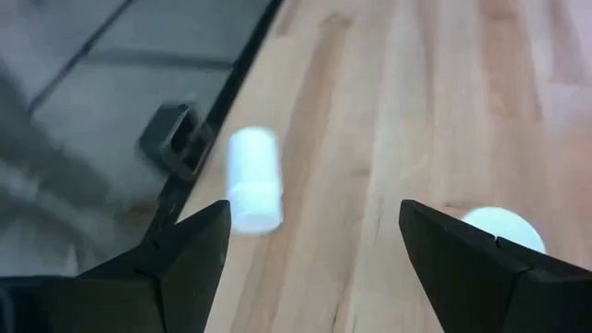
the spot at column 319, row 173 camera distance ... 247 mm
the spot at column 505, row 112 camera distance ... 256 mm
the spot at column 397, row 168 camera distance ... 240 mm
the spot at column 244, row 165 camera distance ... 212 mm
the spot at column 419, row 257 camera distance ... 93 mm
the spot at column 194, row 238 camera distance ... 76 mm
